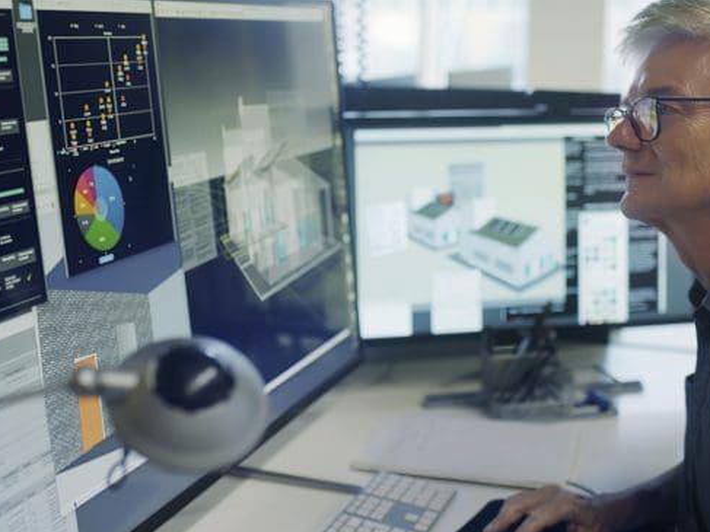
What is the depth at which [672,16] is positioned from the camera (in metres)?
1.13

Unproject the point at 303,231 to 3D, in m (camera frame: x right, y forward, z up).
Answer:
(-0.08, 1.41, 0.05)

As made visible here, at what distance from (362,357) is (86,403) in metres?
0.67

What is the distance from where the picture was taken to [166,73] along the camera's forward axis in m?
1.09

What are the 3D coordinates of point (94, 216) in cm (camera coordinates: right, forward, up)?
(-27, 96, 5)

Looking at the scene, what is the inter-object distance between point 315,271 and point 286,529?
1.41 ft

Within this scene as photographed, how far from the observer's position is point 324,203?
1.46m

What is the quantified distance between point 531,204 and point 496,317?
21 cm

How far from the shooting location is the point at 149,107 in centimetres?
105

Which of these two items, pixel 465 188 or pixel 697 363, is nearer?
pixel 697 363

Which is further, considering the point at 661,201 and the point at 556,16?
the point at 556,16

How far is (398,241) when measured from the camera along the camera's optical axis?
5.11 feet

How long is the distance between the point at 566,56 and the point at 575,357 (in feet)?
3.73

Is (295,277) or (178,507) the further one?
(295,277)

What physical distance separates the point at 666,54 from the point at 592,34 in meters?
1.48

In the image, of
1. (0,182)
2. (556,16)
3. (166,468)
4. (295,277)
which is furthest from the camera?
(556,16)

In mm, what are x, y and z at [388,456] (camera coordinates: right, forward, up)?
(51, 1361, -287)

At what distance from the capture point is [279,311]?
52.8 inches

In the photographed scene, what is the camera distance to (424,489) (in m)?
1.24

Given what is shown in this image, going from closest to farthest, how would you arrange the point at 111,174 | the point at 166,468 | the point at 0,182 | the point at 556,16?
1. the point at 166,468
2. the point at 0,182
3. the point at 111,174
4. the point at 556,16

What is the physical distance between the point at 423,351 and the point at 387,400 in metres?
0.20

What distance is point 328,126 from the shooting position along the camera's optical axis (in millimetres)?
1471

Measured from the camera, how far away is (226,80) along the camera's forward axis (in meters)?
1.20
